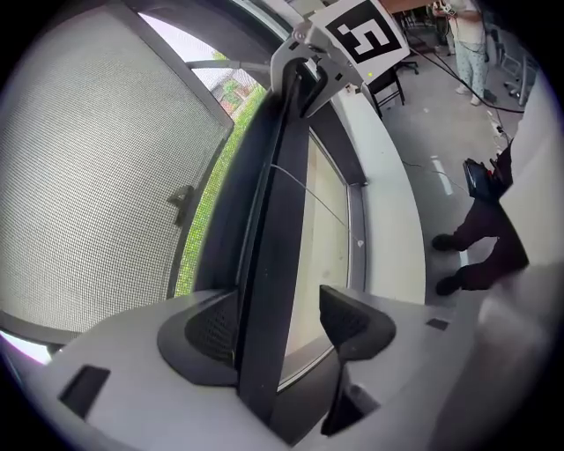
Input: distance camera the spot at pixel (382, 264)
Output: 55.3 centimeters
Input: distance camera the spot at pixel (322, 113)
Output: 40.6 centimeters
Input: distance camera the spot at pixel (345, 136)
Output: 48.6 centimeters
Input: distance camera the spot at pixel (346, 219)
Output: 74.7 centimeters
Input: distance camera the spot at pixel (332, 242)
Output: 68.7 centimeters
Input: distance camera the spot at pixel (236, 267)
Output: 9.5 centimeters
